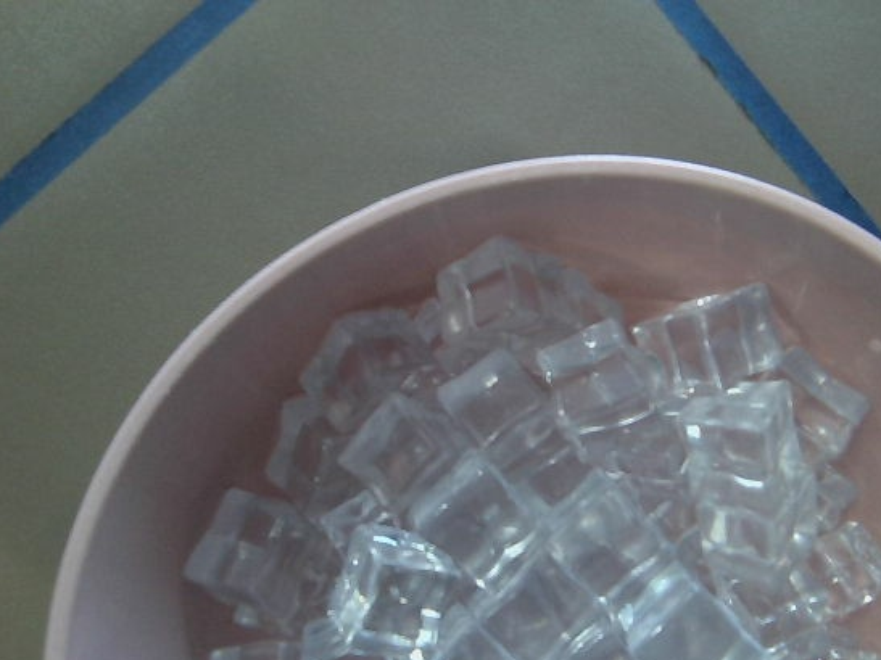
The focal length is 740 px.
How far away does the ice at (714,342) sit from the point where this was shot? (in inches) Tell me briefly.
The ice at (714,342) is at a depth of 6.8 inches.
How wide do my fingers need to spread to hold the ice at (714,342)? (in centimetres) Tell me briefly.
Width-wise, the ice at (714,342) comes in at 2.6 centimetres.
